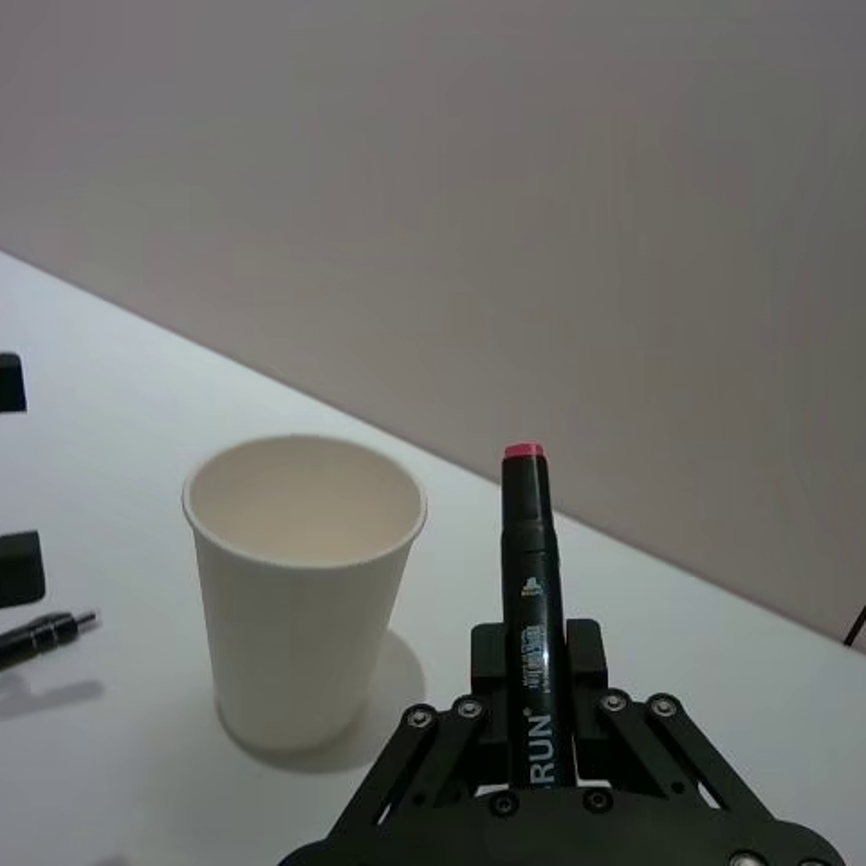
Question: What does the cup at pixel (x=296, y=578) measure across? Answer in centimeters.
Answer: 7.4 centimeters

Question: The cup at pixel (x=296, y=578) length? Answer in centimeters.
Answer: 13.2 centimeters

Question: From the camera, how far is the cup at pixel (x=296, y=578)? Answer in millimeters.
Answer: 240 millimeters

